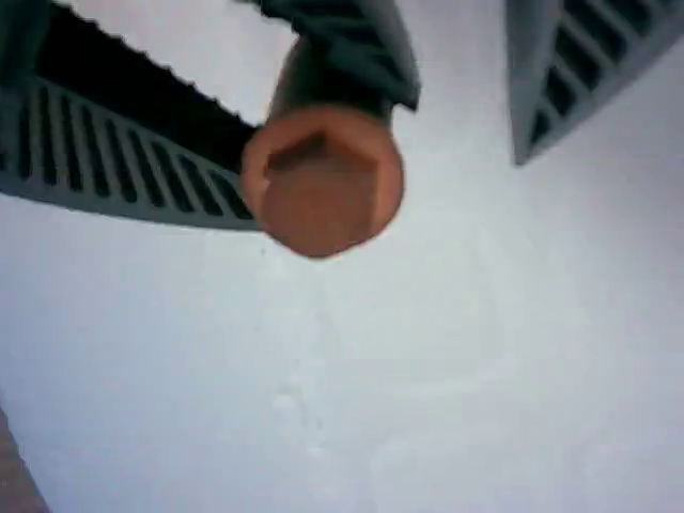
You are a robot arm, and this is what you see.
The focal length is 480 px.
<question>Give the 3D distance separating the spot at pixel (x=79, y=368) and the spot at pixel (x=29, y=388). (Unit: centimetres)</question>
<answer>2.3 cm</answer>
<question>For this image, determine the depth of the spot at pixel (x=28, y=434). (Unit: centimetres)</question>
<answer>22.2 cm</answer>
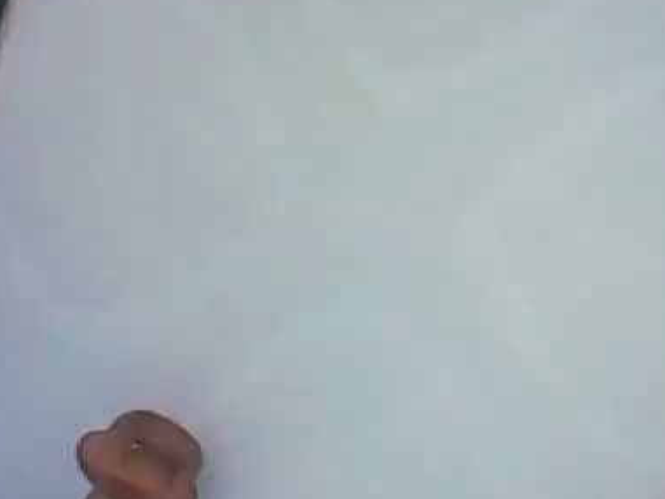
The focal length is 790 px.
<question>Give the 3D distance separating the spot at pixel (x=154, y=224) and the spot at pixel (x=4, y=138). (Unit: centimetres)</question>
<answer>5.0 cm</answer>
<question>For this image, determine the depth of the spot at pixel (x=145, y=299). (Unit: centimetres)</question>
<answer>25.1 cm</answer>
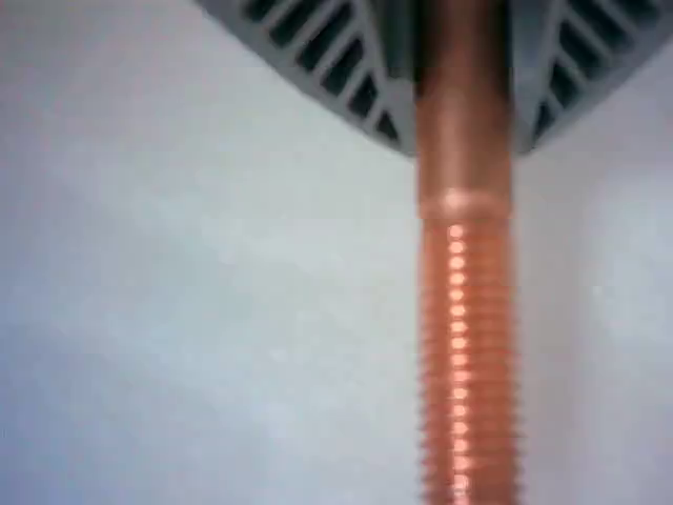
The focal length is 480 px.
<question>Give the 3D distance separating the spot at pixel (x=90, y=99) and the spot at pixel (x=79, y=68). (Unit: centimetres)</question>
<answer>0.7 cm</answer>
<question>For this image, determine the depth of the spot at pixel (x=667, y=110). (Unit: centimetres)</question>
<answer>12.7 cm</answer>
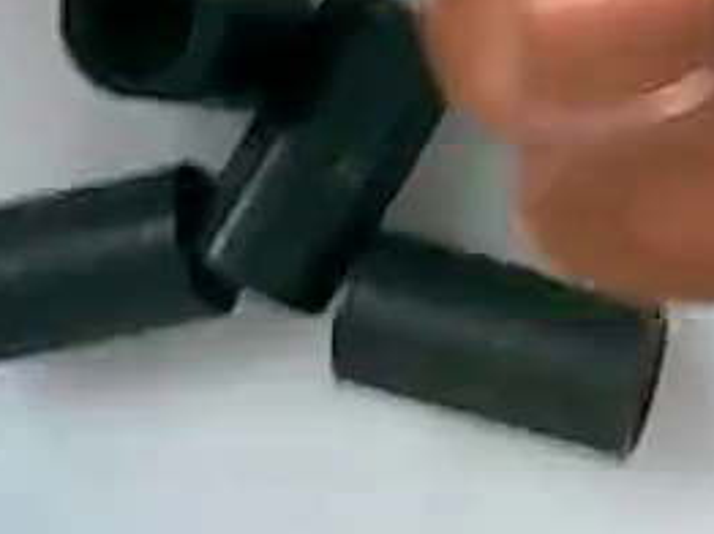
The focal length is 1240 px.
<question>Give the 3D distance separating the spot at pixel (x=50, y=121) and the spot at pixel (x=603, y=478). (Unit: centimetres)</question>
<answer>15.1 cm</answer>
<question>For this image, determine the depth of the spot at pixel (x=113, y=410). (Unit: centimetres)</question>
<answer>27.3 cm</answer>
